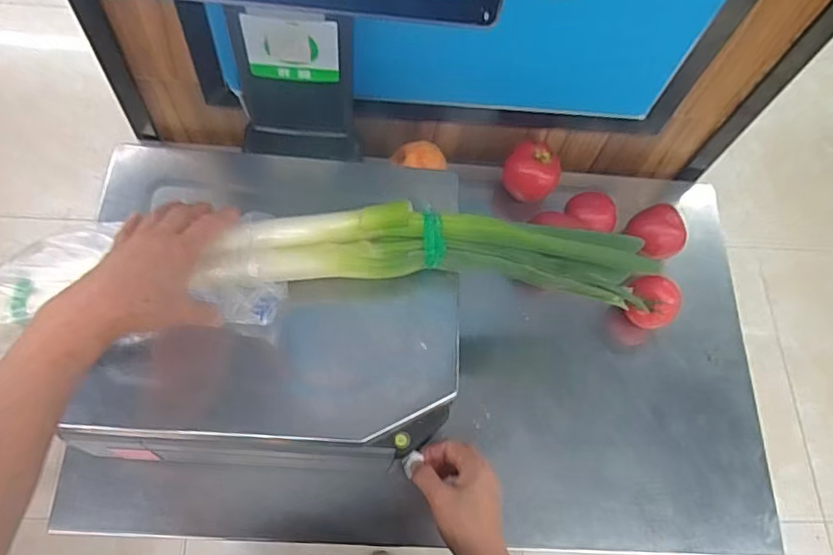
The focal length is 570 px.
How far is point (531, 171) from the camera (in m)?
0.717
